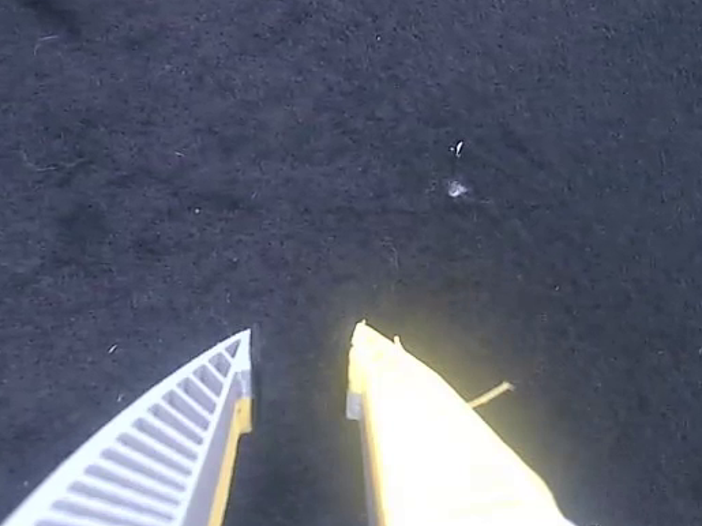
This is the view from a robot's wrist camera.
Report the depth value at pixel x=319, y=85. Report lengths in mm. From where the picture was taken, pixel x=319, y=85 is about 226 mm away.
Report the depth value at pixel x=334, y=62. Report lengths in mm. From where the picture was taken, pixel x=334, y=62 is about 232 mm away.
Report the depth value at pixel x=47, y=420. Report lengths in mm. From where the picture was taken, pixel x=47, y=420 is about 158 mm away.
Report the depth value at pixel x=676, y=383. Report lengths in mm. From where the picture was taken, pixel x=676, y=383 is about 242 mm away.
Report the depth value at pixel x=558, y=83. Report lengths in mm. From where the picture was taken, pixel x=558, y=83 is about 273 mm away.
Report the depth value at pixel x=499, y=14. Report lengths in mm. From where the picture was taken, pixel x=499, y=14 is about 274 mm away.
